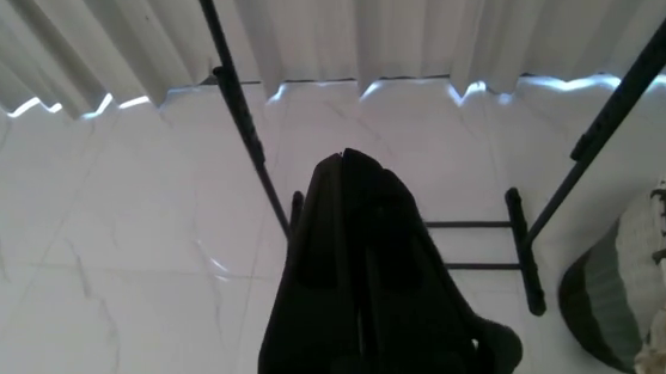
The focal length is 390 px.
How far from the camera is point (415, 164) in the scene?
4.707 ft

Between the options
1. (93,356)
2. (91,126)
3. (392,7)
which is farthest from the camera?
(91,126)

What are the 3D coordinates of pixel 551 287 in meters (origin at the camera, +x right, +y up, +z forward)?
(0.631, -0.290, 1.155)

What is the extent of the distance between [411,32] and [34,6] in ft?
4.729

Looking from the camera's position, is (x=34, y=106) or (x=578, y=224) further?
(x=34, y=106)

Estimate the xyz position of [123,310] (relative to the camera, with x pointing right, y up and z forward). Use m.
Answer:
(-0.676, -0.399, 1.218)

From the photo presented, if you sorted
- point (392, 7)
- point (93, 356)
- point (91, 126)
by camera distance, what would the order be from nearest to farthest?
1. point (93, 356)
2. point (392, 7)
3. point (91, 126)

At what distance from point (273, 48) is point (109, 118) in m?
0.839

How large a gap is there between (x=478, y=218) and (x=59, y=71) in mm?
1744

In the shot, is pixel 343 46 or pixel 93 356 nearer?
pixel 93 356

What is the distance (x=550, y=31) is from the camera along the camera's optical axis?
144.5cm

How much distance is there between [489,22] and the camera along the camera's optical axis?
133.9 cm

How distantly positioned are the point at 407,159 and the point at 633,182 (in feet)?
2.399

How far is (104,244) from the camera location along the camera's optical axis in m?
1.355

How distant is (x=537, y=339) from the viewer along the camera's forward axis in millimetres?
1089

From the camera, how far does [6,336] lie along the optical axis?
1.195 m

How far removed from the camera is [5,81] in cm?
172.1

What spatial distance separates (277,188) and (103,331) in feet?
2.399

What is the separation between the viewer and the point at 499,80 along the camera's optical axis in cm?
153.9

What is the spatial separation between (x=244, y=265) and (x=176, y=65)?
98.0 cm

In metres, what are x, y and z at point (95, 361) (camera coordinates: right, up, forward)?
(-0.720, -0.530, 1.135)

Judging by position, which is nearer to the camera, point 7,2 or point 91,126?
point 7,2

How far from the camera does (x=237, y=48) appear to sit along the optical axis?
151.7 centimetres
